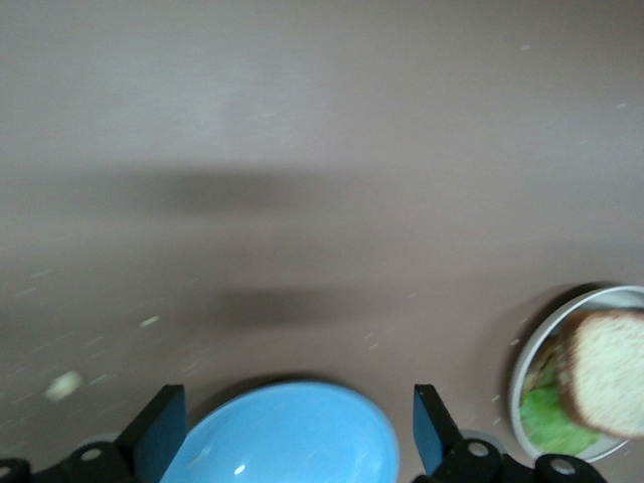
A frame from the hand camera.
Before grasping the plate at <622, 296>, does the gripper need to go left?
no
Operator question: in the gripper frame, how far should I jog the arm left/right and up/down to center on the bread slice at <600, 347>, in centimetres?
Shift 27 centimetres right and 5 centimetres down.
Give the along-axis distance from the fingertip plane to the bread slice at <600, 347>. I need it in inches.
Still 8 inches.
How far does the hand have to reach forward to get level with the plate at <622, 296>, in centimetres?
23 centimetres or so.
